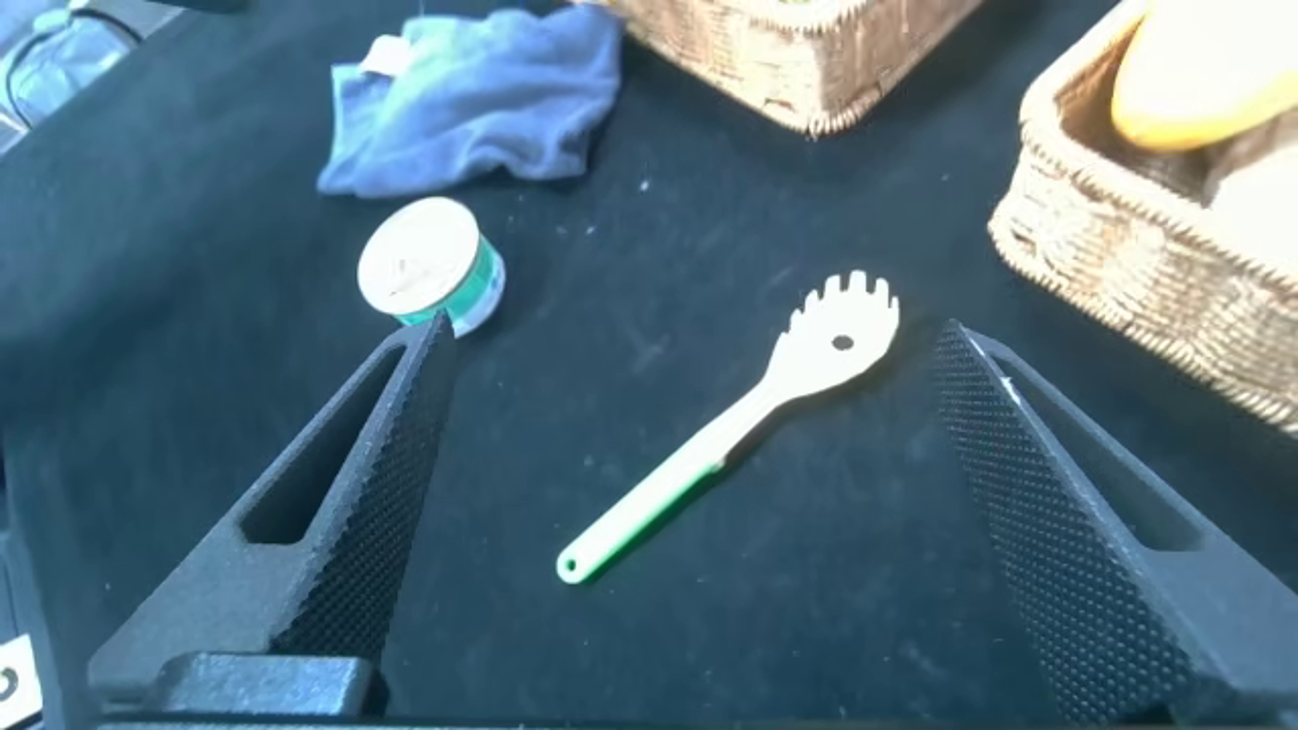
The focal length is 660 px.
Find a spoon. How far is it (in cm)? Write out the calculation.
Pixel: (733, 439)
Endpoints: (606, 564), (887, 283)
Apparent size = √((887 − 606)² + (564 − 283)²) = 397 px
True size ≈ 16.5 cm
Depth = focal length × true size ÷ apparent size = 660 × 16.5 ÷ 397 = 27.4 cm
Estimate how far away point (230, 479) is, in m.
0.342
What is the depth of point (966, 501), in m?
0.240
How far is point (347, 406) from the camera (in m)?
0.103
